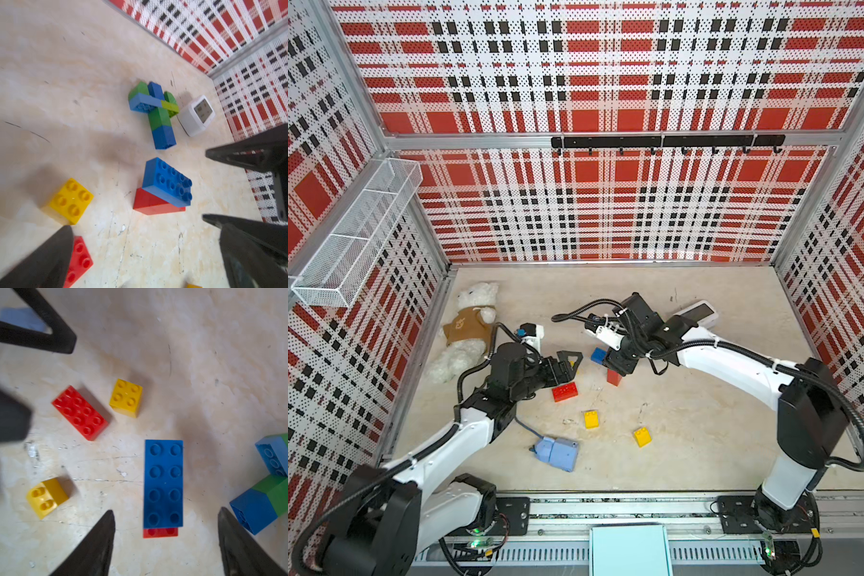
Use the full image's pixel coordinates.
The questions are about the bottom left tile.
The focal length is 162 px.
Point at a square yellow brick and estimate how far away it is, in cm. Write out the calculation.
Location: (126, 397)
Edges: (112, 393), (140, 403)
Apparent size = √((140 - 112)² + (403 - 393)²) = 30 px
Real size ≈ 3.5 cm
Distance from the camera = focal length · real size / apparent size = 162 · 3.5 / 30 = 18.9 cm
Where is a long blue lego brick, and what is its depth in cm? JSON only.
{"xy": [163, 482], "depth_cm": 12.6}
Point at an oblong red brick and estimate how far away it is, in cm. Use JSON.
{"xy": [80, 412], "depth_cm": 20.1}
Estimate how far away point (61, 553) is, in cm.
19.7
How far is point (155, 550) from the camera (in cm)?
21.0
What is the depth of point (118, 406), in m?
0.189
